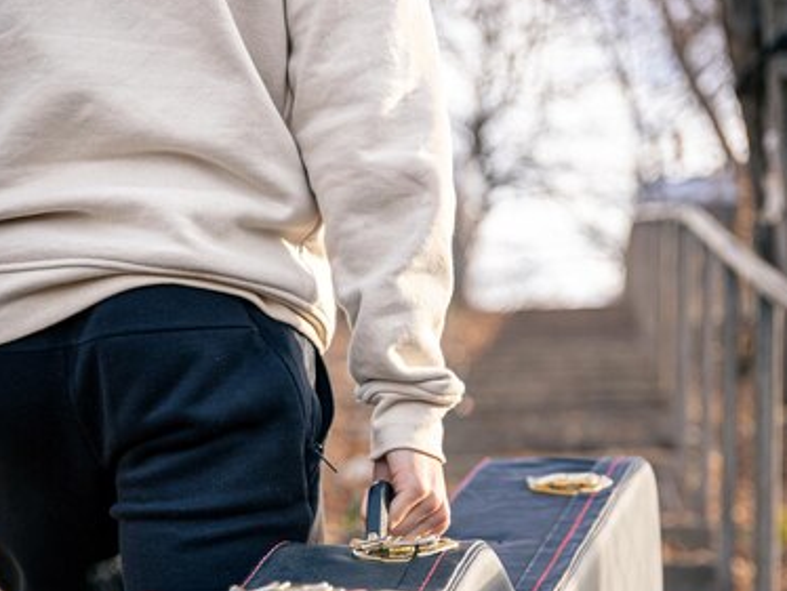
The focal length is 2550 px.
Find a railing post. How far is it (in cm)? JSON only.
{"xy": [767, 512], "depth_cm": 490.8}
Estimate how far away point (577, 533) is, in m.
3.046
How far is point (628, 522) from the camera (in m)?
3.195
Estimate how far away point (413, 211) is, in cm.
267.5
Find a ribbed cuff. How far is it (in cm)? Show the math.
Location: (407, 428)
Endpoints: (371, 425), (440, 430)
Size in the image = sqrt((440 - 371)**2 + (430 - 425)**2) = 69 px
Actual size ~ 7.4 cm
Distance from the camera = focal length * actual size / size in the image = 2550 * 7.4 / 69 = 273.5 cm
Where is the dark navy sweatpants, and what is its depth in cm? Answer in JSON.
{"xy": [129, 457], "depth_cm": 261.2}
